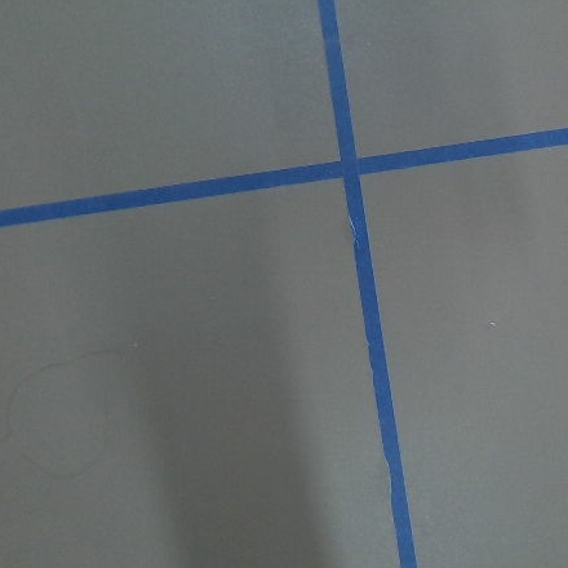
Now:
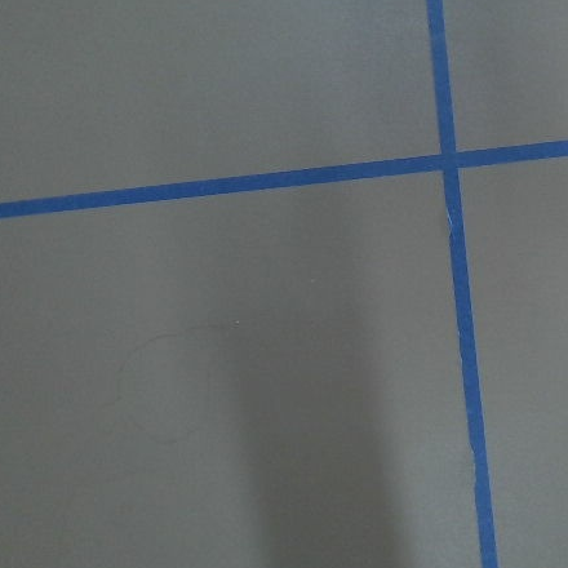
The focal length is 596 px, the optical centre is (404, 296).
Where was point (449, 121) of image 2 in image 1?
[348, 127]
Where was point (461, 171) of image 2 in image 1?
[362, 177]
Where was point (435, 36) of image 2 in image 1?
[329, 40]
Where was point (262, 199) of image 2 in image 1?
[155, 214]
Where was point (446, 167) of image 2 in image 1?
[346, 174]
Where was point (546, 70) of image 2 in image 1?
[443, 73]
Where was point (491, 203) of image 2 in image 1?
[394, 209]
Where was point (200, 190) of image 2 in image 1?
[87, 207]
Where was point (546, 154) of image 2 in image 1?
[447, 158]
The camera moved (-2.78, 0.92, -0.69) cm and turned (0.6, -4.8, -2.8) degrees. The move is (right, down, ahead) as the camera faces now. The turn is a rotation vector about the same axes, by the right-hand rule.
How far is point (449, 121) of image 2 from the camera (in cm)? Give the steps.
Match in image 1: (348, 127)
Lens distortion: small
Without the rotation = (348, 127) rotated by (-0.6, 4.8, 2.8) degrees = (406, 133)
Shift in x = 406 - 449 = -43 px
Pixels from centre = 406 - 404 = 2 px
Depth = (focal length * move right - pixels from centre * move ahead) / shift = (596 * (-2.78) - 2 * (-0.69)) / (-43) = (-1656.88 - (-1.38)) / (-43) = -1655.5 / (-43) = 38.5 cm
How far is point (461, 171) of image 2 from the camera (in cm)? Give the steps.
Match in image 1: (362, 177)
Lens distortion: small
Without the rotation = (362, 177) rotated by (-0.6, 4.8, 2.8) degrees = (418, 183)
Shift in x = 418 - 461 = -43 px
Pixels from centre = 418 - 404 = 14 px
Depth = (focal length * move right - pixels from centre * move ahead) / shift = (596 * (-2.78) - 14 * (-0.69)) / (-43) = (-1656.88 - (-9.66)) / (-43) = -1647.22 / (-43) = 38.3 cm
